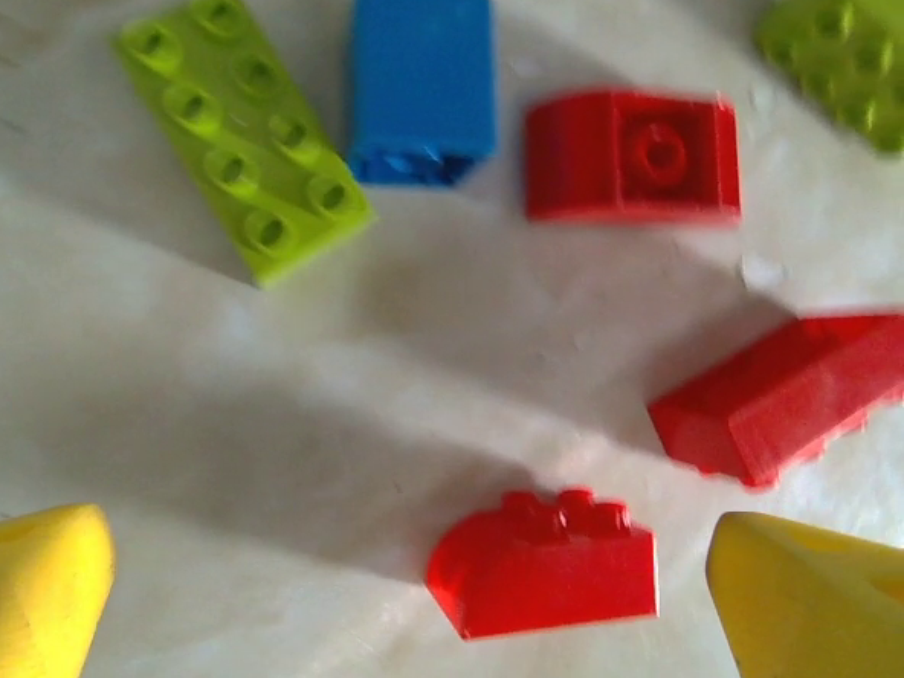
Would pushing the lime green brick @ (206, 71) to the left, as seen from the camera, move it toward the red lego @ (532, 564)?
Answer:
no
If x increases rightward in the image, is the image x of the lime green brick @ (206, 71) minus the image x of the red lego @ (532, 564) negative or positive?
Answer:
negative
